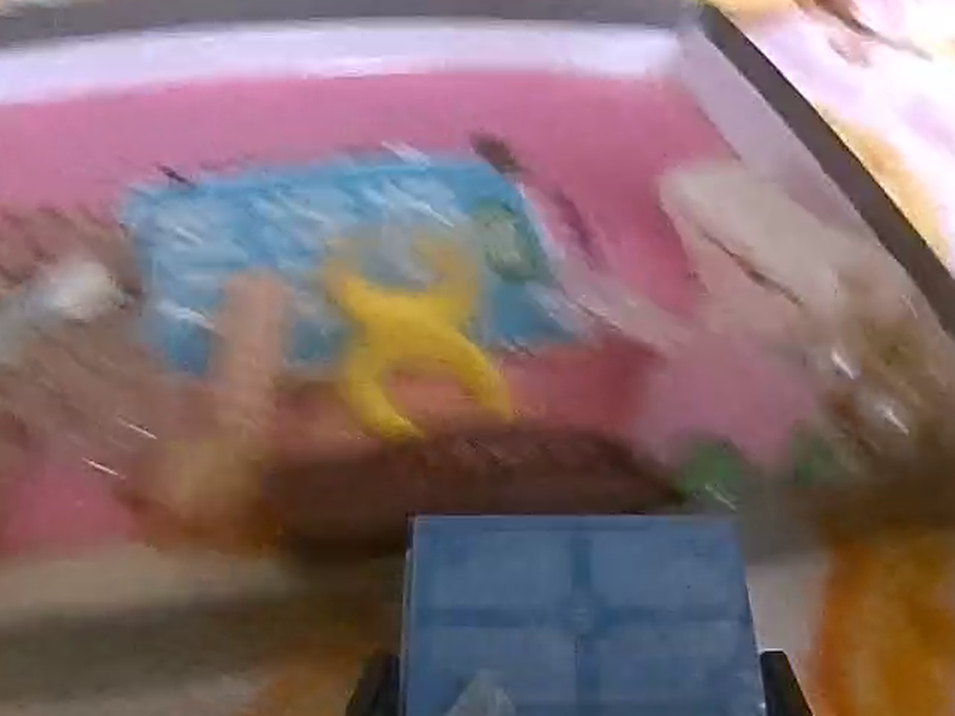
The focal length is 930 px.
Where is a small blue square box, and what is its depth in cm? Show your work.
Location: (569, 650)
Opposite edges: (404, 650), (756, 650)
Span in the image = 756 - 404 = 352 px
Real span ≈ 4.1 cm
Depth = focal length * real span / span in the image = 930 * 4.1 / 352 = 10.8 cm
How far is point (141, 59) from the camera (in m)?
0.27
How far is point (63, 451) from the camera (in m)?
0.17
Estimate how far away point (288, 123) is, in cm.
28.1
